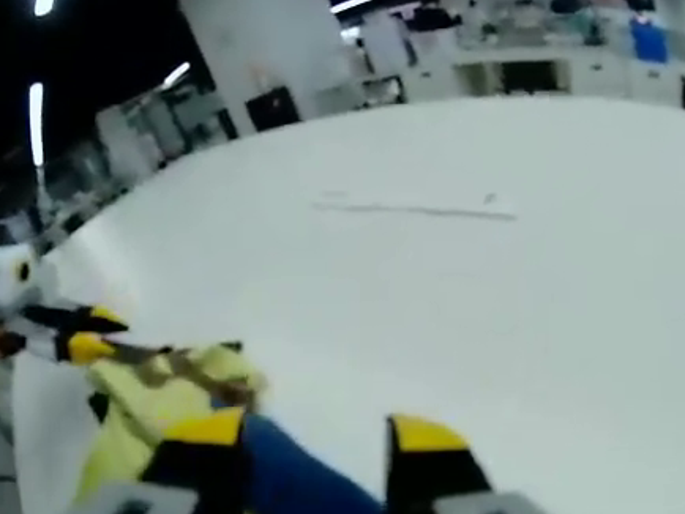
### Check: the garment at (171,404) nearer than 9 centimetres to camera?
nope

### I'd like the distance from the camera to pixel (542,128).
It's about 50.1 centimetres away.

### Depth of pixel (306,415) from the viewer?
Depth: 20.6 centimetres.

### From the camera, how far is pixel (520,71)?
Roughly 235.8 centimetres.

